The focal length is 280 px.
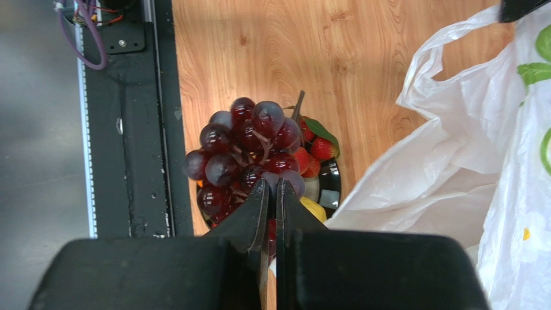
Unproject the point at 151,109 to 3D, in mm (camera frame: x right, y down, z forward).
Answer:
(-202, -75, 464)

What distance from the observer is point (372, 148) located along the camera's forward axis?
0.46 meters

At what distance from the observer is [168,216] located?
45.4 centimetres

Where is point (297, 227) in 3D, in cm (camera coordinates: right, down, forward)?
(0.8, 2.2, 8.3)

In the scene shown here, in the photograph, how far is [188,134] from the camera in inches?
18.18

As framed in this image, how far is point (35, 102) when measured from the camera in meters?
0.46

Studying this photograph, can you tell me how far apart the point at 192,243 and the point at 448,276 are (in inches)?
1.16

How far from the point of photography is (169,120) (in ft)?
1.56

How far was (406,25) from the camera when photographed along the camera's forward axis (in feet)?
1.55

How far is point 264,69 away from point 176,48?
15.6 cm

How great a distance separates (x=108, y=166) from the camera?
45.5 centimetres

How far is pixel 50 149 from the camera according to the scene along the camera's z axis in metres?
0.46

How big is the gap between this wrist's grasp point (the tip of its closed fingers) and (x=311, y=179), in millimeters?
300

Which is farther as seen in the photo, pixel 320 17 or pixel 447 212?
pixel 320 17

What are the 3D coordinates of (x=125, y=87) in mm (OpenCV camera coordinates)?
(-246, -113, 465)

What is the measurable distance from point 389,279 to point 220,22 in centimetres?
51.5

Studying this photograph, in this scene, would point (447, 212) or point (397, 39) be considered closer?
point (447, 212)

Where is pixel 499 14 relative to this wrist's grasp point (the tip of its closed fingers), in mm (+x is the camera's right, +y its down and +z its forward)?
(231, -158, 128)

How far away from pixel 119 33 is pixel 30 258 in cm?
39.6

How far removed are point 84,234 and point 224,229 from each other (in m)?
0.48

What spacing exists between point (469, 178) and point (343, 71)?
0.825ft

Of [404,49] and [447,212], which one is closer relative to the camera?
[447,212]

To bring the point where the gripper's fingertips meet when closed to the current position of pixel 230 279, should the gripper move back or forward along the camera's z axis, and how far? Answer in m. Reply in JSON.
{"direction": "back", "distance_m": 0.108}

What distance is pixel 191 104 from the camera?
466mm

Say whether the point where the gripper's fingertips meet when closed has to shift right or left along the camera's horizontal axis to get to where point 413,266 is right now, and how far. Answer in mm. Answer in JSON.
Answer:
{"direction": "right", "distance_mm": 17}
